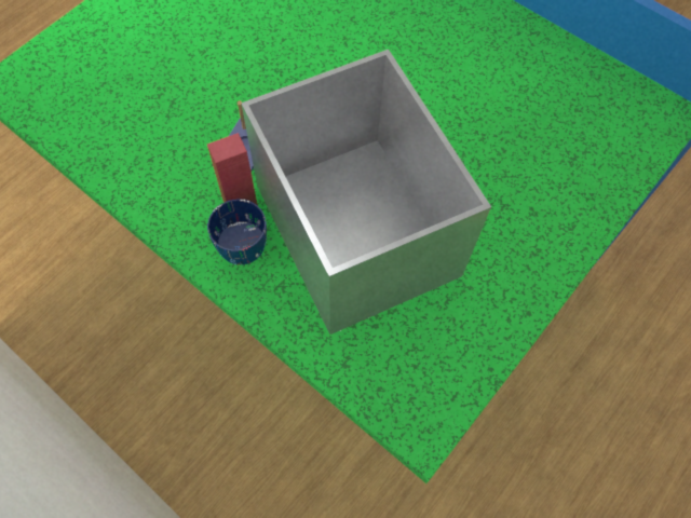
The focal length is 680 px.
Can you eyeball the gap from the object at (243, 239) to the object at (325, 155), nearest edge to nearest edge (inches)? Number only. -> 0.7
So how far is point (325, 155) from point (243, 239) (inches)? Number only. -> 7.3
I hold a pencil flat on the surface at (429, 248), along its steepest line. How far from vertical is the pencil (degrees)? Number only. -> 0
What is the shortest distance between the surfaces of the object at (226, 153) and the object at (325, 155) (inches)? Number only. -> 0.5
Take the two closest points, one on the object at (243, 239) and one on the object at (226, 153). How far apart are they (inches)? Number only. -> 0.3
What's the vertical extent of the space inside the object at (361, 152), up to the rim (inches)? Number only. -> 7.8
